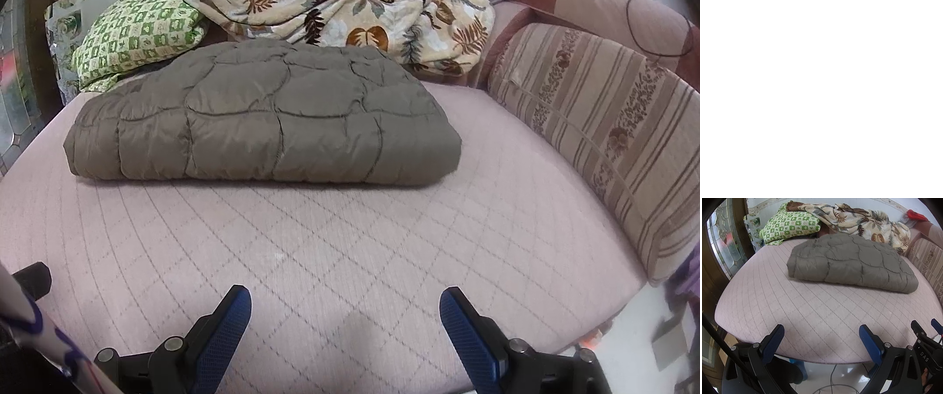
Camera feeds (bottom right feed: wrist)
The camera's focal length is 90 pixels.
**Question:** Less than 100 centimeters from the camera: is that where the green checked pillow at (x=790, y=226) is?
**Answer:** Yes

**Question:** how far is it the spot at pixel (x=896, y=313) to the spot at pixel (x=885, y=315)
(in centimetres) No need to be exact.
**Answer:** About 5 centimeters

**Question:** How far back from the lens is the pink quilted mattress at (x=807, y=306)? (in centimetres) No need to be exact.
**Answer:** About 25 centimeters

**Question:** 9 centimeters — is the spot at pixel (x=896, y=313) closer than that to the camera?
**Answer:** No

